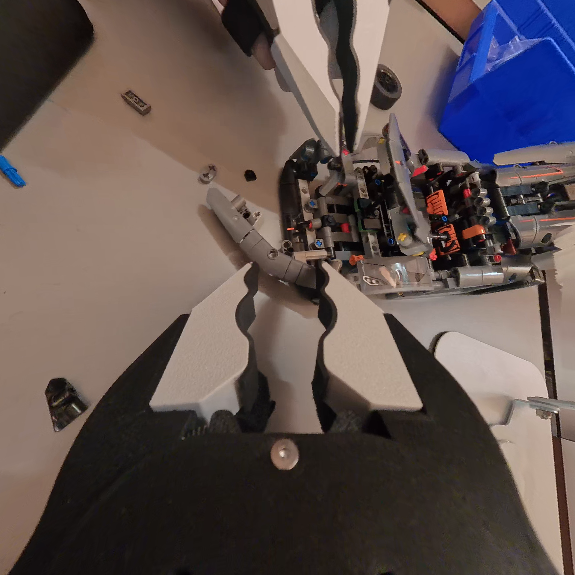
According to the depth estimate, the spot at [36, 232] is 0.129m from the camera.
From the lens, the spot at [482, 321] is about 0.252m away.
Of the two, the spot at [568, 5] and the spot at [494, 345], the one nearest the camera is the spot at [494, 345].
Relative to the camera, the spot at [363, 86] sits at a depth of 0.134m.
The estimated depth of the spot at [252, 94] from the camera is 0.203m.
